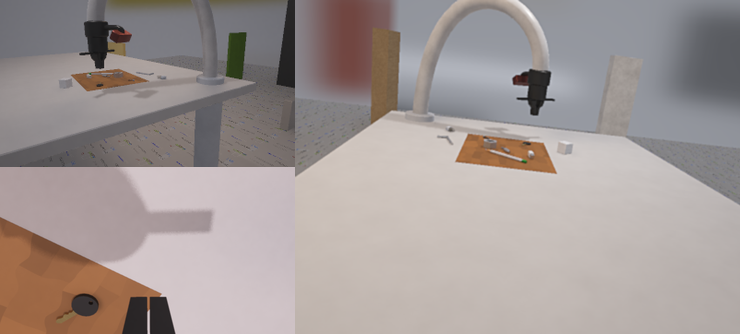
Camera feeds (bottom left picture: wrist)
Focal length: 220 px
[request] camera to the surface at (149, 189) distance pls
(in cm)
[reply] roughly 14.8cm
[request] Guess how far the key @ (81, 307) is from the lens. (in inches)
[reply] roughly 7.4in
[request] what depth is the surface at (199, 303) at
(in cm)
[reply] roughly 19.5cm
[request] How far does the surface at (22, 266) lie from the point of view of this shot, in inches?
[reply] roughly 6.8in
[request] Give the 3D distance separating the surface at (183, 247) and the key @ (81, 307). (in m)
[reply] roughly 0.102m
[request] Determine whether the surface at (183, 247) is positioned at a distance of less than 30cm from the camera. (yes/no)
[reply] yes
